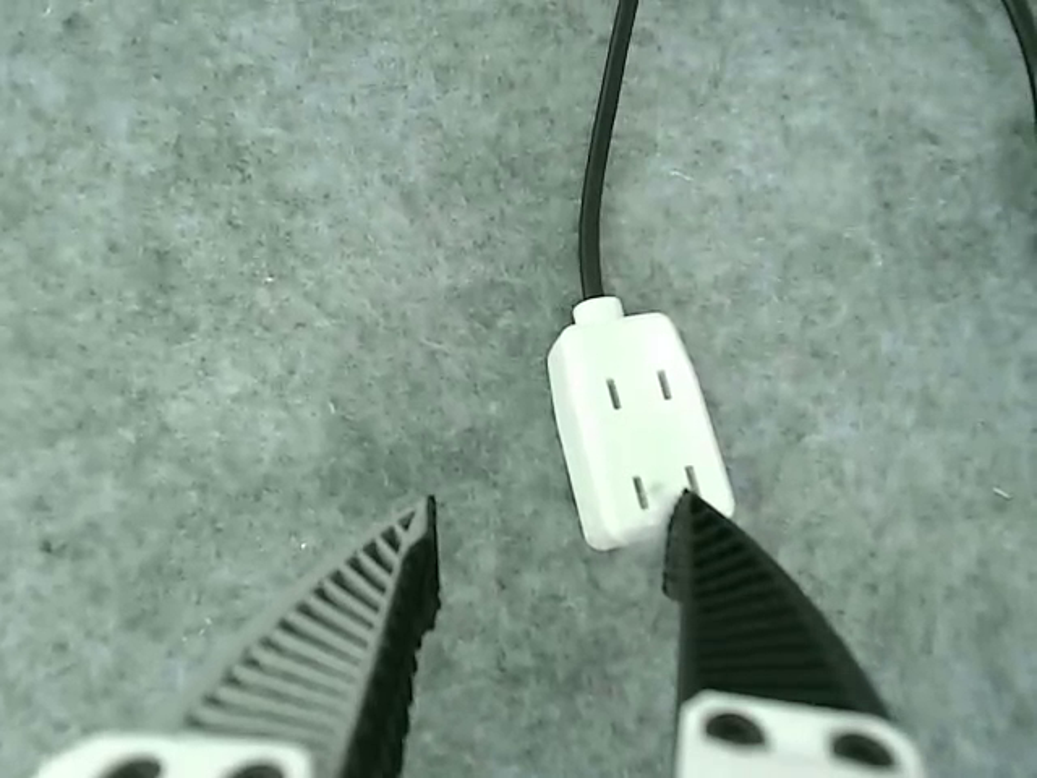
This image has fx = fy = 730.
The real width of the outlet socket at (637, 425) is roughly 33 mm.
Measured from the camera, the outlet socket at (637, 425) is 158 mm away.
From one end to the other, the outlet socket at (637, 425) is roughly 55 mm.
